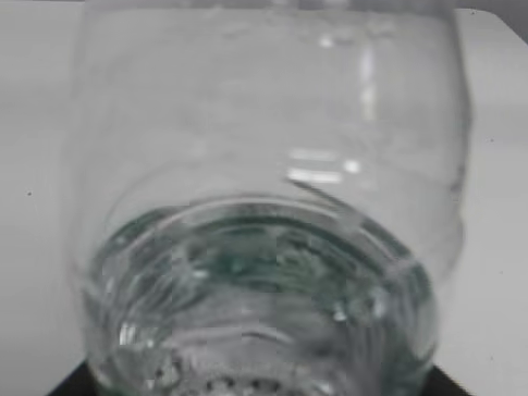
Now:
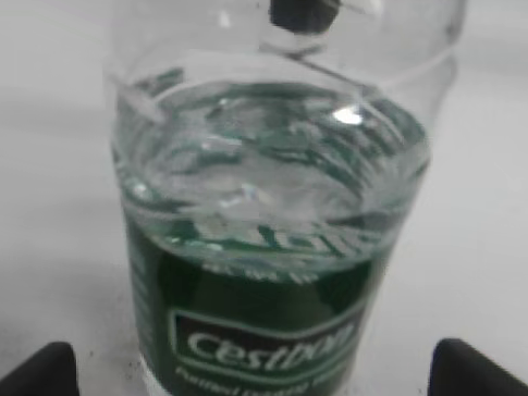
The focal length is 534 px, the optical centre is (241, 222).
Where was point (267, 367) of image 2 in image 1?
out of view
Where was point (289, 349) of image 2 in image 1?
out of view
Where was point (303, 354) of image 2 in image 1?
out of view
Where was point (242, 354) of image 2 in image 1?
out of view
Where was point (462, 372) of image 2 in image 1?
on the gripper
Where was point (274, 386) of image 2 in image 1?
out of view
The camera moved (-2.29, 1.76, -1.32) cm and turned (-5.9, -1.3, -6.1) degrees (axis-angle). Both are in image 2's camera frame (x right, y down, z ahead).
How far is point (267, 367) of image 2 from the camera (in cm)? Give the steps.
Same point in image 1: out of view, so can't triangulate
Depth by eye ≈ 10.9 cm
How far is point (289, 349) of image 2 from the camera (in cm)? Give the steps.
Same point in image 1: out of view, so can't triangulate
Depth by eye ≈ 10.6 cm
